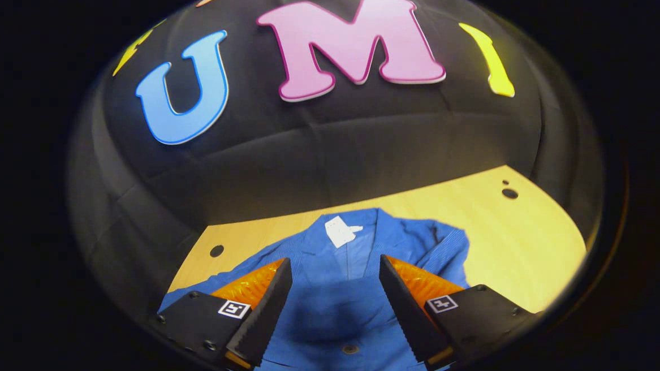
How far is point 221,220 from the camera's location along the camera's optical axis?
1.703 feet

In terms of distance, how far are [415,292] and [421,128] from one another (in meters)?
0.39

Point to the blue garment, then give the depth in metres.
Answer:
(341, 297), 0.226 metres

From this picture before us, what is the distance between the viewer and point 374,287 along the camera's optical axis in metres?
0.23

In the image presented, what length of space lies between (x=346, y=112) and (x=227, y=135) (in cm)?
27.2

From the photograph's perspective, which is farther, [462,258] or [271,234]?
[271,234]

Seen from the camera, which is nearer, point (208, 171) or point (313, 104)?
point (313, 104)

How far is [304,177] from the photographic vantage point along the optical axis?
0.43 metres

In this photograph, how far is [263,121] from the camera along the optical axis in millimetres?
342

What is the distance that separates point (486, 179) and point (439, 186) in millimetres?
181

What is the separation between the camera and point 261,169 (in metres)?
0.41

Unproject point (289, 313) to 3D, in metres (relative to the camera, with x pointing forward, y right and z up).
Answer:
(0.206, -0.063, -0.224)

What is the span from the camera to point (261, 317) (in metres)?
0.07

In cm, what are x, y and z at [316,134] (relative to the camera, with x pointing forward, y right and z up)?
(36.6, -2.7, 12.2)

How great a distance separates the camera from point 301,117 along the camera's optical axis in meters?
0.34

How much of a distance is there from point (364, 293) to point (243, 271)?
0.26 metres

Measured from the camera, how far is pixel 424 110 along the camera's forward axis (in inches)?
12.93

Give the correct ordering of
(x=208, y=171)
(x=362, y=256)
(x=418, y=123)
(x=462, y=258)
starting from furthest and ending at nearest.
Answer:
1. (x=208, y=171)
2. (x=418, y=123)
3. (x=362, y=256)
4. (x=462, y=258)

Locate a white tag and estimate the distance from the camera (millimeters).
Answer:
(341,231), 389 millimeters
